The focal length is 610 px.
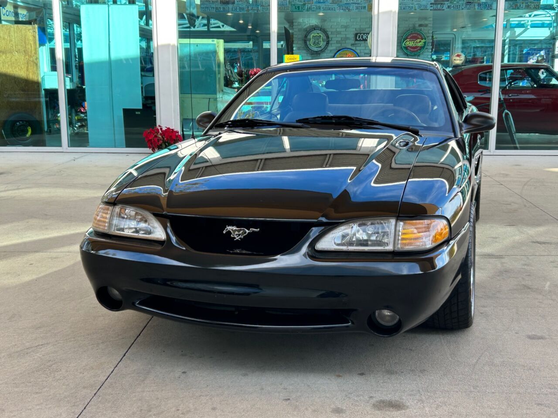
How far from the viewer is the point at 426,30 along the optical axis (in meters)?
10.2

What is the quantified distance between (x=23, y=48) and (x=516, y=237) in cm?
937

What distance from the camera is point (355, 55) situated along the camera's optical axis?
10469 millimetres

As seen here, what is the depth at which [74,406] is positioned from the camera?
8.02ft

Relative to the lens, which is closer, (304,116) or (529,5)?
(304,116)

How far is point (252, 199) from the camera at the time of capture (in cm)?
254

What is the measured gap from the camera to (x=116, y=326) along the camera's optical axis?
3236mm

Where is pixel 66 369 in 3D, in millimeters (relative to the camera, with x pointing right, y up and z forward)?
(-967, -732, 2754)

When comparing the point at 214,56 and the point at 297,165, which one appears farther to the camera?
the point at 214,56

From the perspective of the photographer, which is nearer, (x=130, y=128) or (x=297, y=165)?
(x=297, y=165)

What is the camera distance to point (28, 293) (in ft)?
12.3

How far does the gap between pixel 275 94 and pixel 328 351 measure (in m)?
1.82

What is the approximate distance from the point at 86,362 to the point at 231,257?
3.14 feet

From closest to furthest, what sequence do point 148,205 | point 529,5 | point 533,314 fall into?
1. point 148,205
2. point 533,314
3. point 529,5

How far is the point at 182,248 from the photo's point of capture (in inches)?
99.3

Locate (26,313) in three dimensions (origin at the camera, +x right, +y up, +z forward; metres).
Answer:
(-1.42, -0.59, 3.42)

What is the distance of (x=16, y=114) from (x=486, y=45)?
841cm

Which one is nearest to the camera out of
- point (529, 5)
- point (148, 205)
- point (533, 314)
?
point (148, 205)

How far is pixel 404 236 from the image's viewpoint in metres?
2.42

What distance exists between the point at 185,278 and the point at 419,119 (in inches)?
72.3

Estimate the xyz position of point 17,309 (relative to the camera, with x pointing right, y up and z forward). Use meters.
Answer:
(-1.50, -0.58, 3.48)

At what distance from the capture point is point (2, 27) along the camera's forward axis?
10.9m

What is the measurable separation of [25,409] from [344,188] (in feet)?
5.15
